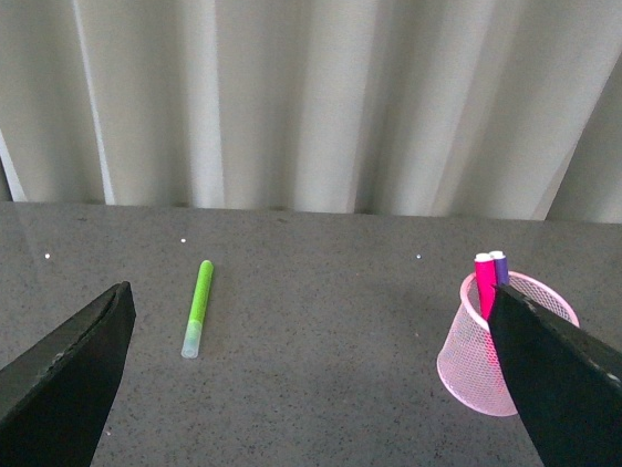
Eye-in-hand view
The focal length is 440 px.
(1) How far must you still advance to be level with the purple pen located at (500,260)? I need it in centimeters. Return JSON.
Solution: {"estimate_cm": 23.5}
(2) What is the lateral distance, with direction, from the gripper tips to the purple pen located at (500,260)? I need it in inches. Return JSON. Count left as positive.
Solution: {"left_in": -7.8}
